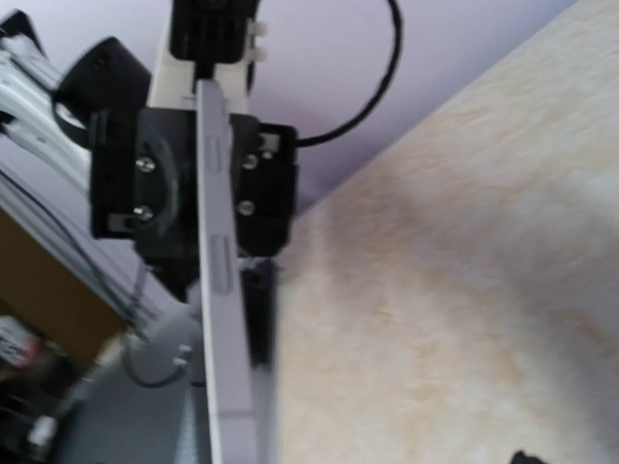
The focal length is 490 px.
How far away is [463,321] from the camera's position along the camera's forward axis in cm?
33.3

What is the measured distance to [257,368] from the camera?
1.571 ft

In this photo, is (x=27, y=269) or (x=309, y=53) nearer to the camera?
(x=309, y=53)

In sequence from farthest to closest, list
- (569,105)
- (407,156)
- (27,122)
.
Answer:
(407,156) → (569,105) → (27,122)

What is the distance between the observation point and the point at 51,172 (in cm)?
71.4

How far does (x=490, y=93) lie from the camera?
57.1 cm

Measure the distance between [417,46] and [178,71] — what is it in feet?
1.64

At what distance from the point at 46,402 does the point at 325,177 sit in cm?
312.7

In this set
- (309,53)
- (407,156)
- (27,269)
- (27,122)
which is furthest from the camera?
(27,269)

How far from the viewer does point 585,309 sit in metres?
0.27

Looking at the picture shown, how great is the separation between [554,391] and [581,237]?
117 millimetres

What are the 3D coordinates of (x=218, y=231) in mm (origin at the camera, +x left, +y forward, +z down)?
(19, 108, 0)

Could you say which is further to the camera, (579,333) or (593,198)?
(593,198)

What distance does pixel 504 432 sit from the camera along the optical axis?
0.809 feet

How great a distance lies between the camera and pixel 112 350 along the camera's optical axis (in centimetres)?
88.0

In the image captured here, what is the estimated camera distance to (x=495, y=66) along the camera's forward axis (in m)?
0.62

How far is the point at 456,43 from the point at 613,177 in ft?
1.29

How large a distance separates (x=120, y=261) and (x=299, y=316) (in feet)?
1.35

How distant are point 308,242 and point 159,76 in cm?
40.8

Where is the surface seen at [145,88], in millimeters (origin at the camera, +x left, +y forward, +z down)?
(98, 291, -89)

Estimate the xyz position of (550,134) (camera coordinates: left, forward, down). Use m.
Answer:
(-0.225, 0.419, -0.089)

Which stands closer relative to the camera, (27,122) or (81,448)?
(27,122)

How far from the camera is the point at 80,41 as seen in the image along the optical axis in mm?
635
